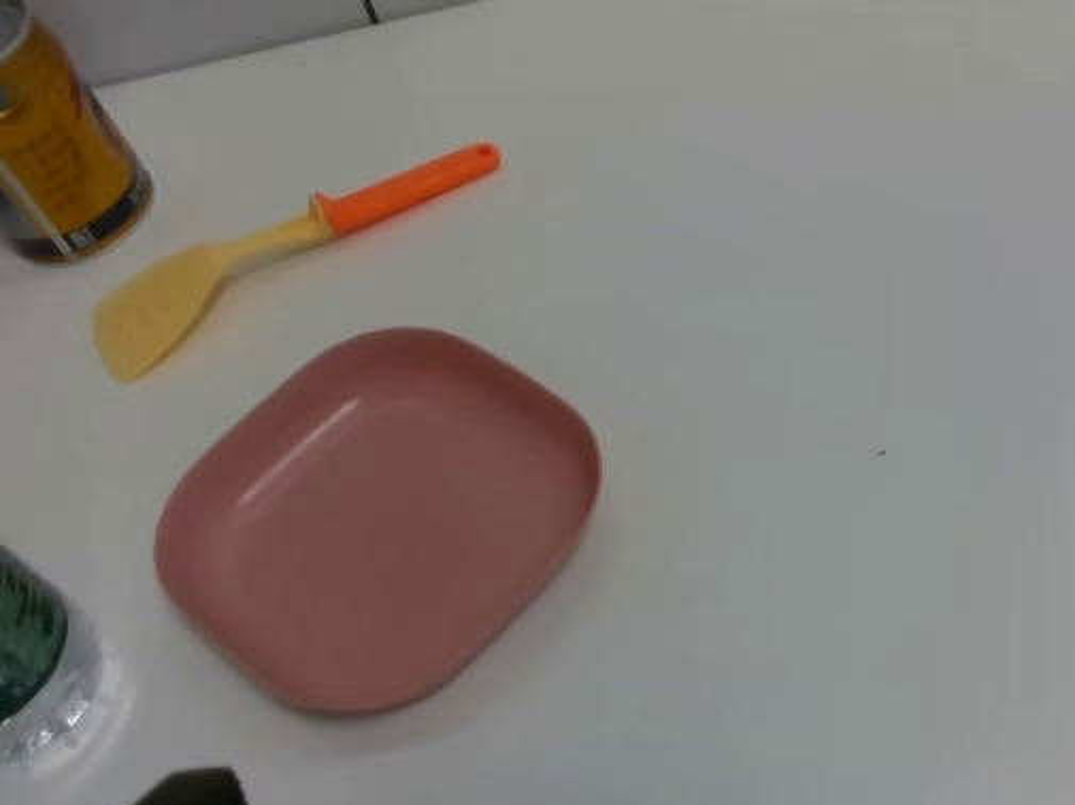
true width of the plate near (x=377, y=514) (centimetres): 14.7
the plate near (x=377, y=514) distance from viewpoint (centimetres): 46.9
